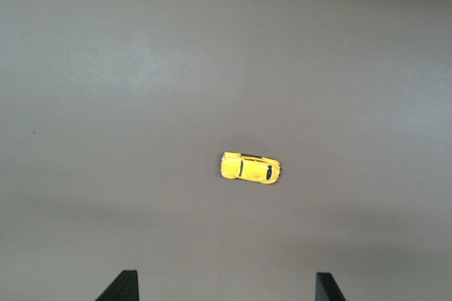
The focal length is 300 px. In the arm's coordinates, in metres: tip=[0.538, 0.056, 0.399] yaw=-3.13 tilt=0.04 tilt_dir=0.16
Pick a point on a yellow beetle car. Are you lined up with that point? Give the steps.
Yellow beetle car: at (259, 169)
Going straight down, the gripper lands at: (249, 177)
Offset right in the image ≈ 0.016 m
Offset up in the image ≈ 0.014 m
Image right, in the arm's axes = (cos(yaw), sin(yaw)) = (cos(-3.13), sin(-3.13)) = (-1.000, -0.012)
Image up, in the arm's axes = (-sin(yaw), cos(yaw)) = (0.012, -1.000)
Move = offset right × image right + offset up × image up = 0.016 × (-1.000, -0.012) + 0.014 × (0.012, -1.000) = (-0.016, -0.014) m
Target = tip + move = (0.538, 0.056) + (-0.016, -0.014) = (0.522, 0.042) m
Distance to move = √((-0.016)² + (-0.014)²) = 0.021 m
Lined up (within 0.02 m)? 0.021 ≥ 0.02, so no
